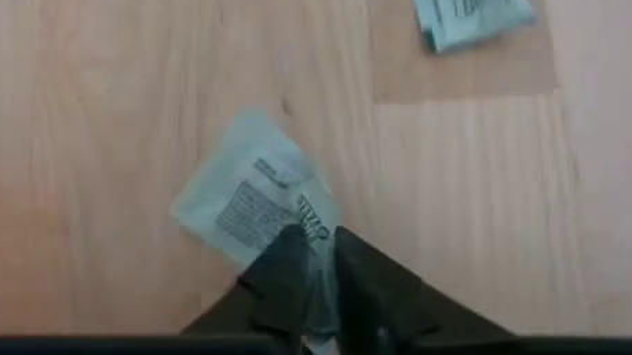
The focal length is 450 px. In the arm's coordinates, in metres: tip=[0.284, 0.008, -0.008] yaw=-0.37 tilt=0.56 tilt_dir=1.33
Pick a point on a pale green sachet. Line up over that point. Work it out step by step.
Pale green sachet: pixel (256, 198)
Going straight down, the gripper lands at: (312, 244)
Error right in the image ≈ -0.014 m
Error up in the image ≈ 0.012 m
Image right, in the arm's axes = (cos(yaw), sin(yaw)) = (cos(-0.37), sin(-0.37)) = (0.932, -0.362)
Image up, in the arm's axes = (-sin(yaw), cos(yaw)) = (0.362, 0.932)
Move = error right × image right + error up × image up = -0.014 × (0.932, -0.362) + 0.012 × (0.362, 0.932) = (-0.009, 0.016) m
New position = tip + move = (0.284, 0.008) + (-0.009, 0.016) = (0.275, 0.024) m
Length of the move = √((-0.009)² + 0.016²) = 0.018 m
Already lined up (within 0.02 m)? 0.018 < 0.02, so yes
